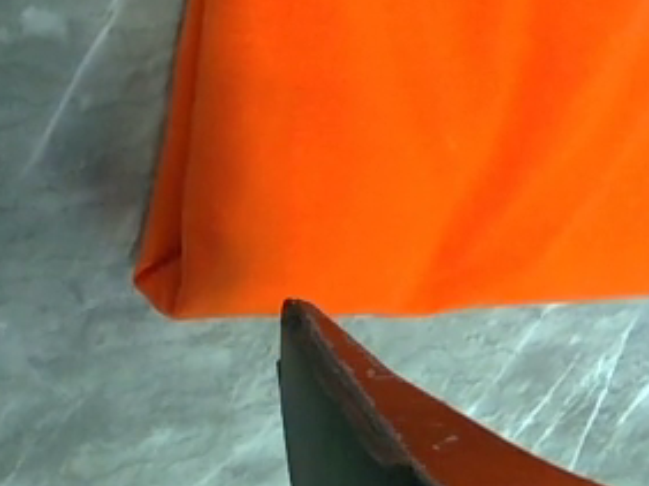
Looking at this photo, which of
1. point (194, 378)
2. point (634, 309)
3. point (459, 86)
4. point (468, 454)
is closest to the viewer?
point (468, 454)

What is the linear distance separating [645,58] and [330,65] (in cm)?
8.5

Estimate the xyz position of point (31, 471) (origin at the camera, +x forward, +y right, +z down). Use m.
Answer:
(0.210, -0.070, 0.055)

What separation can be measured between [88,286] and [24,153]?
0.120 ft

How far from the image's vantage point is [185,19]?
17.7cm

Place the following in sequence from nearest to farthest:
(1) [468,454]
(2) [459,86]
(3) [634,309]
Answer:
1. (1) [468,454]
2. (2) [459,86]
3. (3) [634,309]

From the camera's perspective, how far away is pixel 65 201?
182 millimetres

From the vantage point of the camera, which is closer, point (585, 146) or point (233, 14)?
point (233, 14)

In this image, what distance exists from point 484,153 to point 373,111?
0.03m

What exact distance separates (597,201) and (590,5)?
2.15 inches

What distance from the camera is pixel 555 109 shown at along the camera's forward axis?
21.4 centimetres

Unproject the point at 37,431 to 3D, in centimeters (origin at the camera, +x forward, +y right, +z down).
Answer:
(20.5, -6.7, 4.4)

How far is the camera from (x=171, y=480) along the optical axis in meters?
0.24

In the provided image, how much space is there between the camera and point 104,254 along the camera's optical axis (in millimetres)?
193

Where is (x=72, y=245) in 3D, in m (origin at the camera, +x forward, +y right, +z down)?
(0.187, -0.054, 0.001)

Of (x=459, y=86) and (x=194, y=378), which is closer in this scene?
(x=459, y=86)

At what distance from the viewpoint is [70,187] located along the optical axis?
18.1 cm

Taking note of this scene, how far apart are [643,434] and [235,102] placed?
0.25 metres

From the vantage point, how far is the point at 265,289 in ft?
0.64

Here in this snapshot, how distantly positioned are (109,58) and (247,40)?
0.03m

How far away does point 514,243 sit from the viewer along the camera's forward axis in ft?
0.75

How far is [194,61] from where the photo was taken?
0.587 feet

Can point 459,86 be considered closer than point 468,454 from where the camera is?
No
